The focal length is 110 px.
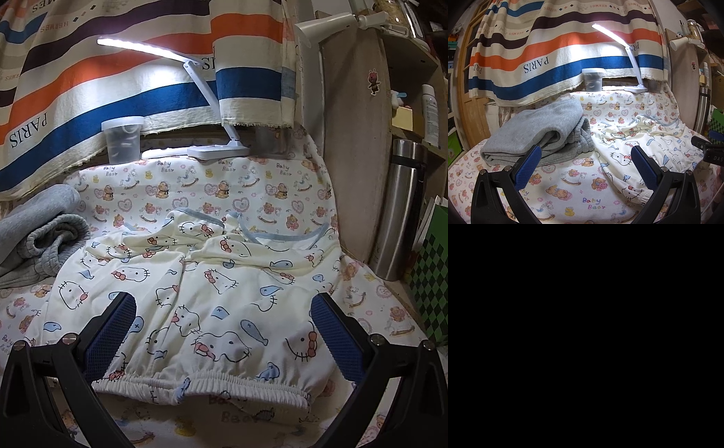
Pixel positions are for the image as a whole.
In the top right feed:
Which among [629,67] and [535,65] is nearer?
[535,65]

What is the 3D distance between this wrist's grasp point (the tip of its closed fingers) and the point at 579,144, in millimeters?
133

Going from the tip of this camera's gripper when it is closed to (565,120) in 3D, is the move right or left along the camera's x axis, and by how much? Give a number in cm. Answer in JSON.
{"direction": "left", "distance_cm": 3.9}

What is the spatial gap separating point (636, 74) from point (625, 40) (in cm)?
19.5

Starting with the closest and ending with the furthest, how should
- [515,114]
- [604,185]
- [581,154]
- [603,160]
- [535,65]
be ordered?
[604,185] → [603,160] → [581,154] → [535,65] → [515,114]

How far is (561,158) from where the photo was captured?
22.9 centimetres

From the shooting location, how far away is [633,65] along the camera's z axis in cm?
44.2

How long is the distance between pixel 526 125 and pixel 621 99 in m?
0.40

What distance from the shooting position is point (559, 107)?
1.029 ft

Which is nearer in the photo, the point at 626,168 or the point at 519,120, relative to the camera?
the point at 626,168

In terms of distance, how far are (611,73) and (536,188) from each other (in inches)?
20.59

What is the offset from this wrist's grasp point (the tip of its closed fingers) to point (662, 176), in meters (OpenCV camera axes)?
(0.057, 0.011, -0.078)

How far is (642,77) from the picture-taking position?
425mm

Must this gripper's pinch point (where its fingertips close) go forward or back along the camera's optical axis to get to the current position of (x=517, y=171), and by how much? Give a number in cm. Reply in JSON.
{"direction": "back", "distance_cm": 7.0}

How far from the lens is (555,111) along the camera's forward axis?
0.974 feet

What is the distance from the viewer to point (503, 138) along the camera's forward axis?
225mm

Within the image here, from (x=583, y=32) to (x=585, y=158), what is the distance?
53.5 cm

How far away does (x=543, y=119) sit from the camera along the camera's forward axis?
267 millimetres

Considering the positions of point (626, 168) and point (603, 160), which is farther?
point (603, 160)

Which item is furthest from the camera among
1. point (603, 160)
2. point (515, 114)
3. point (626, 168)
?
point (515, 114)

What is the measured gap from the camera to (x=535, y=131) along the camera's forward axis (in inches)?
8.79

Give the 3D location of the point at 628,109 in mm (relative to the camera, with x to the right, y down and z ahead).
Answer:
(205, -25, 473)

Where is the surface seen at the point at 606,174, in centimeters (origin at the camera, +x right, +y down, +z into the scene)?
(4.3, 12.0, 18.7)

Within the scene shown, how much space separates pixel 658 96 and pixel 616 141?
1.266 feet

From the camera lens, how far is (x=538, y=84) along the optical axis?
0.40m

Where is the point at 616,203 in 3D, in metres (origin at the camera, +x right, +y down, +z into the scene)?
(0.051, 0.146, 0.123)

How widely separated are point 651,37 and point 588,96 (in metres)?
0.43
